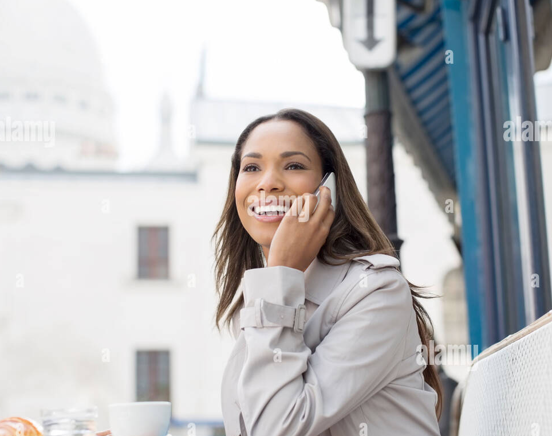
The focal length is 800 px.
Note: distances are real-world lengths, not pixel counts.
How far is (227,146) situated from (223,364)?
5.29 metres

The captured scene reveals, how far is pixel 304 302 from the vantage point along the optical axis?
58.4 inches

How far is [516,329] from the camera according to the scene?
138 inches

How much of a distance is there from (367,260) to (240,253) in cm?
60

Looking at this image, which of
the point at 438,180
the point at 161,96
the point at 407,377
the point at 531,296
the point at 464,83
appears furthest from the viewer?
the point at 161,96

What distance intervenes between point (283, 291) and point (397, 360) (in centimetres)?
25

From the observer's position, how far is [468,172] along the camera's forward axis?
423 cm

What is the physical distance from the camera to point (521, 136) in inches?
116

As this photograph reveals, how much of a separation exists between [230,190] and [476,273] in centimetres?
232

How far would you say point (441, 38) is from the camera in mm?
5557

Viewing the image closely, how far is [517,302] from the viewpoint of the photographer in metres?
3.56

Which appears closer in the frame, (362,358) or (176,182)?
(362,358)

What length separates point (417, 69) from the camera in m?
6.14

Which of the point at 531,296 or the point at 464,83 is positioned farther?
the point at 464,83

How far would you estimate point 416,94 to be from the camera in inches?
258

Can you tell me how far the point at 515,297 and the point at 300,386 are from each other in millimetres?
2583

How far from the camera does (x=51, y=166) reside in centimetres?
2036

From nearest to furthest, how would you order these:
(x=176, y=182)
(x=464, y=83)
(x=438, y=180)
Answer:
(x=464, y=83) < (x=438, y=180) < (x=176, y=182)

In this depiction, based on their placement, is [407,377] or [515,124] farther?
[515,124]

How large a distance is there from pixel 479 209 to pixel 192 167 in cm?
1658

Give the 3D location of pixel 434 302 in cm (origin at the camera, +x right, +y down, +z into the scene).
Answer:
(394, 209, 1981)

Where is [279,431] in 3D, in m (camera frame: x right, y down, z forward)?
(0.01, 0.33, 1.23)

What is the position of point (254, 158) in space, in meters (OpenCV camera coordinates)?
(-0.05, -0.13, 1.80)
